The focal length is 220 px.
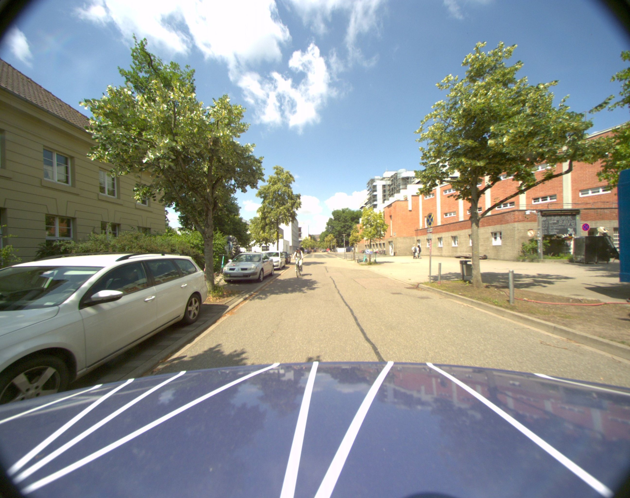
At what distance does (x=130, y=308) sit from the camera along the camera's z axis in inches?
120

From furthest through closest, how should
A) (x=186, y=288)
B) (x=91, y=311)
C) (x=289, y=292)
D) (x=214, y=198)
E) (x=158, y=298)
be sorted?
(x=289, y=292) → (x=214, y=198) → (x=186, y=288) → (x=158, y=298) → (x=91, y=311)

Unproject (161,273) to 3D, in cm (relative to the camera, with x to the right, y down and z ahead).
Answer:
(-283, 41, 405)

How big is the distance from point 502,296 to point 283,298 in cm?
706

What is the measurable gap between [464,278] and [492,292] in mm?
1737

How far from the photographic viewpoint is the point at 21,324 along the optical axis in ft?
7.04

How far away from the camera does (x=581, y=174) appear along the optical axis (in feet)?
66.7

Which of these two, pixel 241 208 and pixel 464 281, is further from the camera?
pixel 241 208

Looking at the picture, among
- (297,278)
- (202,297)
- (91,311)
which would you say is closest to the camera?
(91,311)

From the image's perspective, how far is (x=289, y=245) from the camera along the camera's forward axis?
72.3 meters

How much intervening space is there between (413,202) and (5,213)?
39420 millimetres

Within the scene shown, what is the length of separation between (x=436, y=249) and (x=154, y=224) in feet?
102

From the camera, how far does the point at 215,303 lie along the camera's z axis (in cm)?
669

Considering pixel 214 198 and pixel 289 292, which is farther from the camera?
pixel 289 292

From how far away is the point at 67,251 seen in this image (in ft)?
25.4

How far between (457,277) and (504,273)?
3173mm

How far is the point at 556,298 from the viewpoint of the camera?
6402mm

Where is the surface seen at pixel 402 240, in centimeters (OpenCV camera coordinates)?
(1397, -184, 3574)

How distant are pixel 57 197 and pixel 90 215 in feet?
5.23

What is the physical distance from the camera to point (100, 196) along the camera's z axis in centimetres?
1278

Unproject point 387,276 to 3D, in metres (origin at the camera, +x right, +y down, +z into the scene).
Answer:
(4.43, 1.54, 13.79)

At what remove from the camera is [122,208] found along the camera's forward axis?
14.2 m

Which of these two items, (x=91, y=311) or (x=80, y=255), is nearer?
(x=91, y=311)
